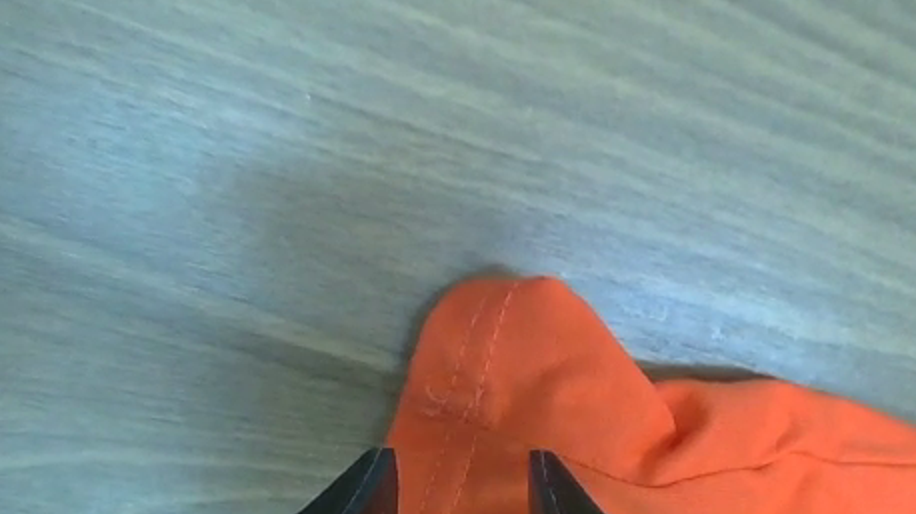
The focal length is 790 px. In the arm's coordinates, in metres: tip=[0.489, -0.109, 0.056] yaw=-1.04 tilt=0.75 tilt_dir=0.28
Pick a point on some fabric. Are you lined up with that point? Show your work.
Fabric: at (789, 495)
Going straight down, the gripper lands at: (438, 437)
Offset right in the picture ~ 0.087 m
Offset up in the picture ~ -0.020 m
Picture right, in the arm's axes = (cos(yaw), sin(yaw)) = (cos(-1.04), sin(-1.04)) = (0.506, -0.862)
Picture up, in the arm's axes = (-sin(yaw), cos(yaw)) = (0.862, 0.506)
Move = offset right * picture right + offset up * picture up = 0.087 * (0.506, -0.862) + (-0.020) * (0.862, 0.506) = (0.027, -0.085) m
Target = tip + move = (0.489, -0.109) + (0.027, -0.085) = (0.516, -0.194) m
Distance to move = sqrt(0.027**2 + (-0.085)**2) = 0.089 m
Lined up (within 0.02 m)? 0.089 >= 0.02, so no
